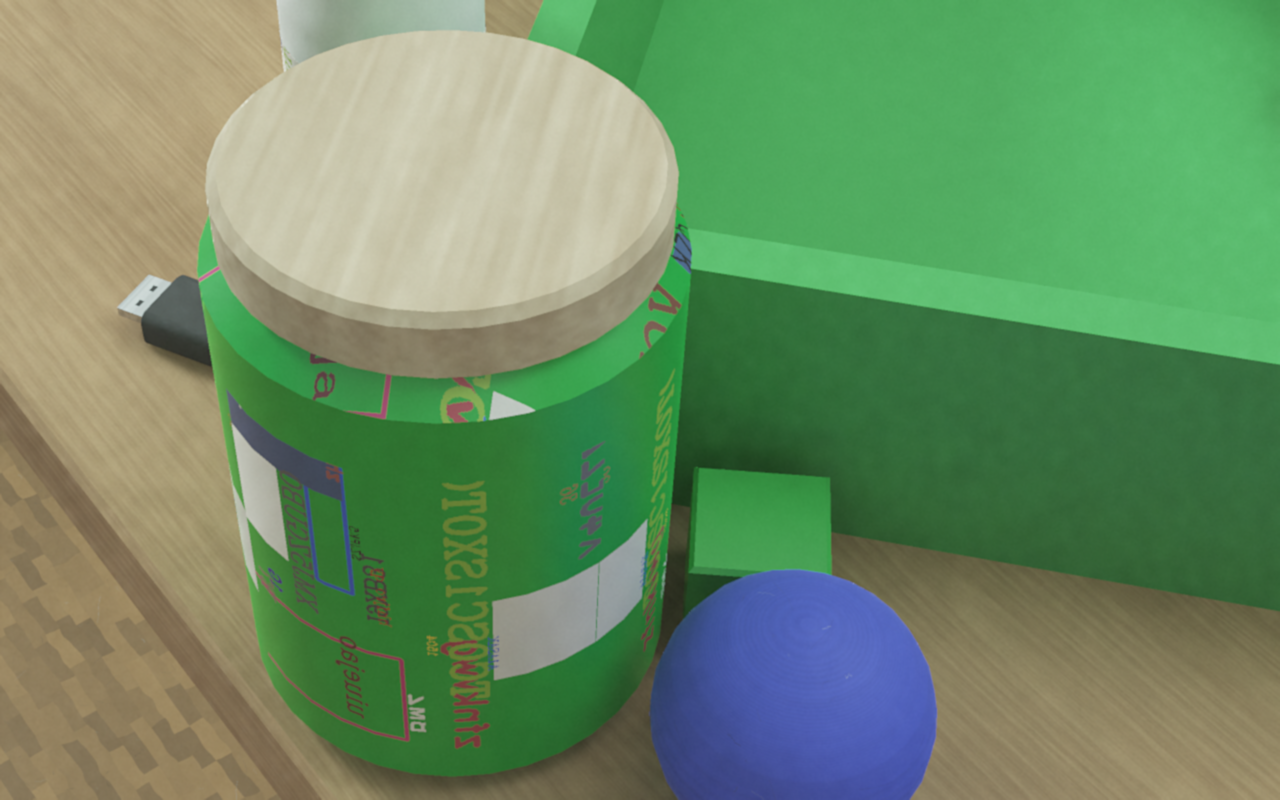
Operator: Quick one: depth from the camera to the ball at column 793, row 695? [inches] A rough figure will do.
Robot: About 14 inches
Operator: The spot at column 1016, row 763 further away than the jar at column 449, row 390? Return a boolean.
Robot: True
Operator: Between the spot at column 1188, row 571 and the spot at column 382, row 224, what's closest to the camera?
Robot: The spot at column 382, row 224
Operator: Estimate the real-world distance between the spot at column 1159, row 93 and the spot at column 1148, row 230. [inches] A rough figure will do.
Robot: About 3 inches
